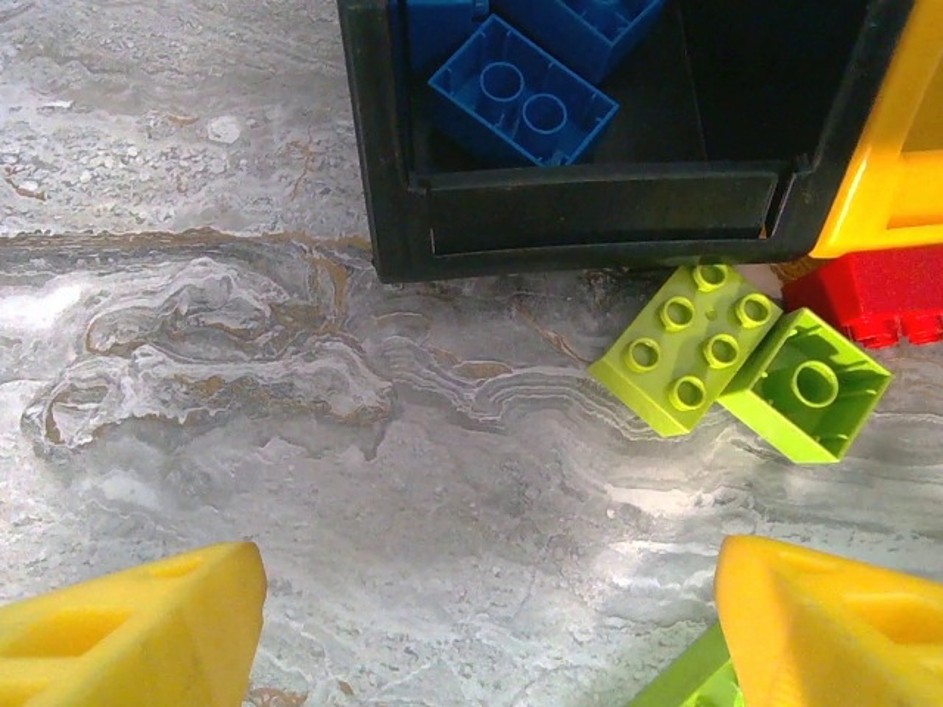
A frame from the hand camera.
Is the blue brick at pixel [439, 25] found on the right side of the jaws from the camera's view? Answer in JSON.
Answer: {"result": false}
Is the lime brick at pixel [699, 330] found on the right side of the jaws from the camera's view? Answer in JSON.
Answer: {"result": true}
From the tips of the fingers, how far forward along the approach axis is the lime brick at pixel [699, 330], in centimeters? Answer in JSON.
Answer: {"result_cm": 8.3}
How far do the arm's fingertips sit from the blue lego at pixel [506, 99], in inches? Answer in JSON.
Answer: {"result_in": 5.2}
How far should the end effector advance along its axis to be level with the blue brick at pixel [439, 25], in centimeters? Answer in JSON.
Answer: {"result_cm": 13.1}
